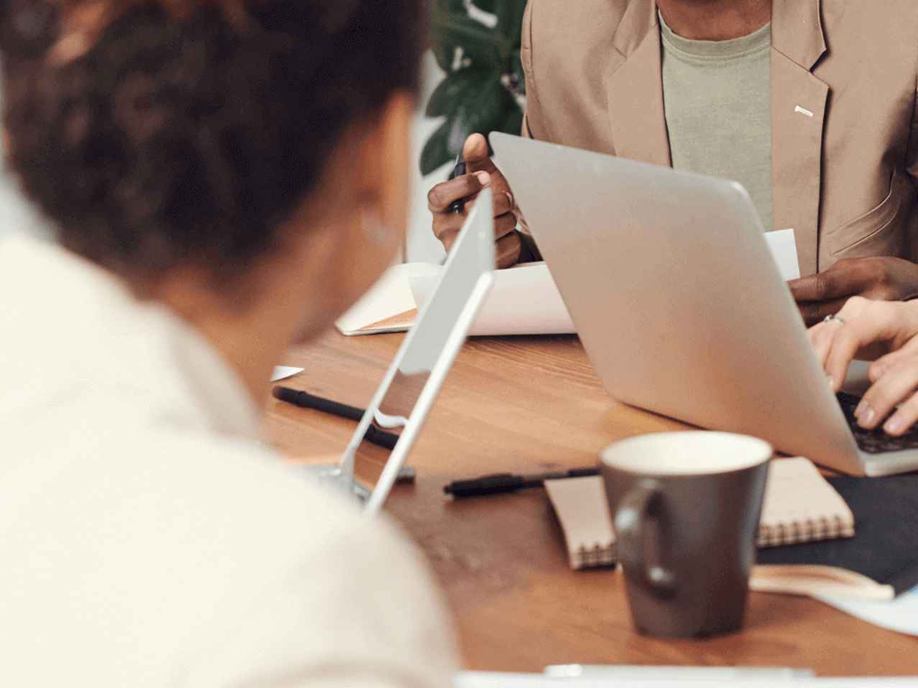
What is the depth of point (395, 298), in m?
1.843
